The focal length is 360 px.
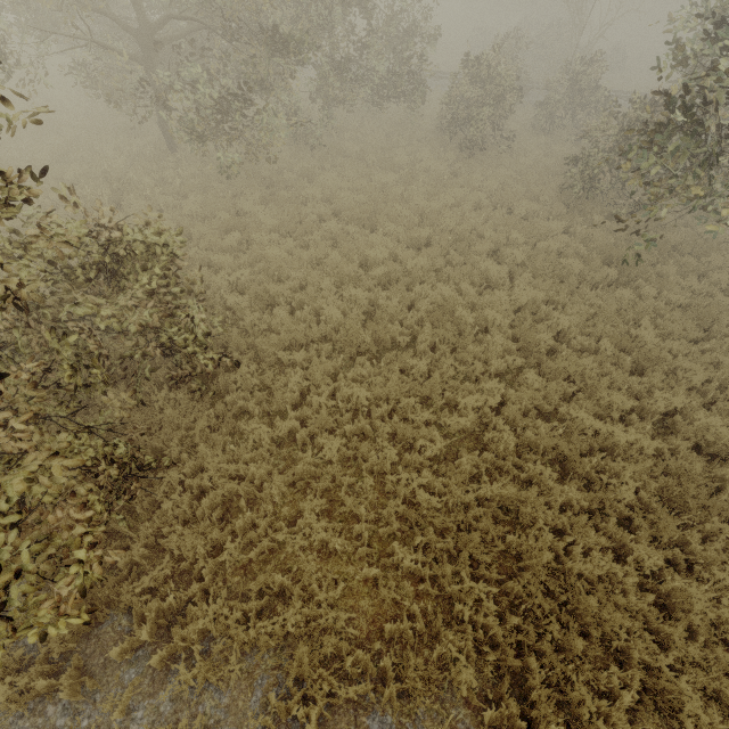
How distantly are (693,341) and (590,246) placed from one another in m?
3.98

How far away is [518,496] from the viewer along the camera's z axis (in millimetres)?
5922

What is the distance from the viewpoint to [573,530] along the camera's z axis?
5848 millimetres

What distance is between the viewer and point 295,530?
559 cm

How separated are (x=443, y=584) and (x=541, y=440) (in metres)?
3.17

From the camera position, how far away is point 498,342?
8.36 metres

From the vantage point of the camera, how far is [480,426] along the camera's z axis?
285 inches

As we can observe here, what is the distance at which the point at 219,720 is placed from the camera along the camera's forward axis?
4.18 metres

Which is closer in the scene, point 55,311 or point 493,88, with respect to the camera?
point 55,311

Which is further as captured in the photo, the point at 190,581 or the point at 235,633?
the point at 190,581

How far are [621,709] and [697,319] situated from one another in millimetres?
9251

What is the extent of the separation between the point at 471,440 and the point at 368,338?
297 cm

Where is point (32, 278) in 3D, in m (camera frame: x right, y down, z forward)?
(-2.89, -0.75, 3.17)

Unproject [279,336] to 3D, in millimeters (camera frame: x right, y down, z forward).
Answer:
(-1836, -604, 7887)

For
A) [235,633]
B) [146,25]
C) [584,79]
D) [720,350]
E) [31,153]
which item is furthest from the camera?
[584,79]

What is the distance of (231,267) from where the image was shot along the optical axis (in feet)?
32.1

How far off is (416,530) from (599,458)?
357cm

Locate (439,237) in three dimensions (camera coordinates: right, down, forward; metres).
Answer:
(2.36, -4.01, 11.52)

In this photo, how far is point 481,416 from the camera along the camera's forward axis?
7.34 m

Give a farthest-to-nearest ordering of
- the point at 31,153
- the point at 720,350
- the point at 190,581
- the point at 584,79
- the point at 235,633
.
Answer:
1. the point at 584,79
2. the point at 31,153
3. the point at 720,350
4. the point at 190,581
5. the point at 235,633

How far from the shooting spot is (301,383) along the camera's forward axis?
25.3ft

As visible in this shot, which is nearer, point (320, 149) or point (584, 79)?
point (320, 149)
